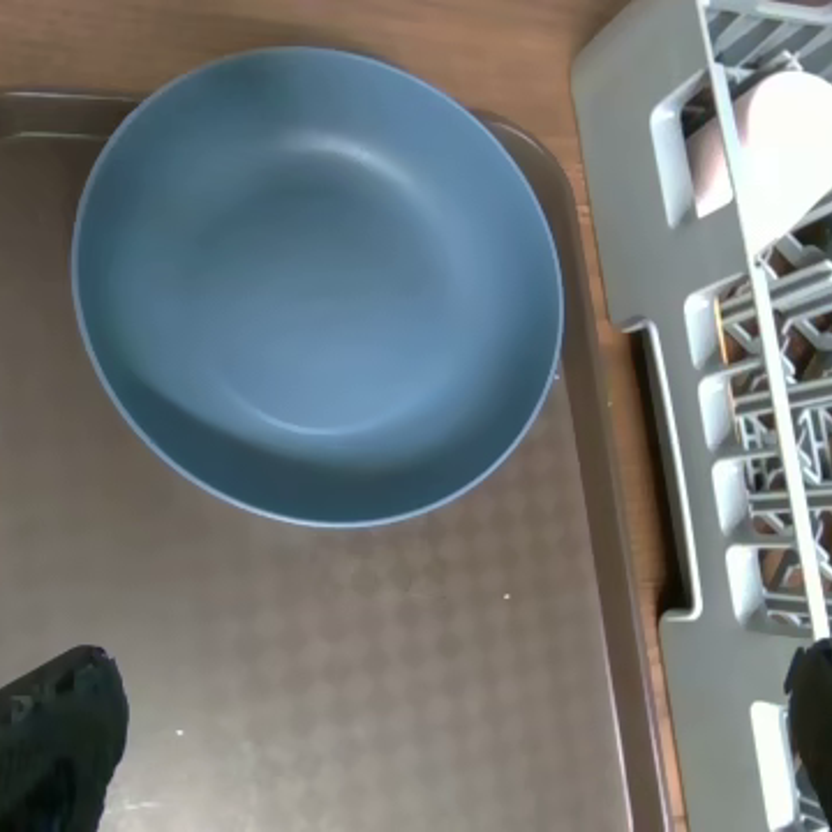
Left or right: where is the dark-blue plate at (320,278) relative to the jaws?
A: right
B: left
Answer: B
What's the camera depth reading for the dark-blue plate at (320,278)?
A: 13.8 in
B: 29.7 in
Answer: A
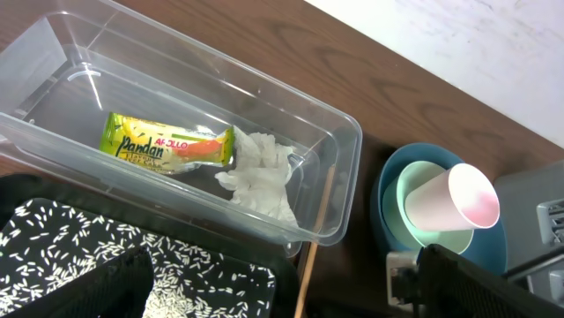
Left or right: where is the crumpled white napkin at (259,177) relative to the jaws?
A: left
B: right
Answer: A
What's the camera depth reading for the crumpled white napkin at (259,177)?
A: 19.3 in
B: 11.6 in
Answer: B
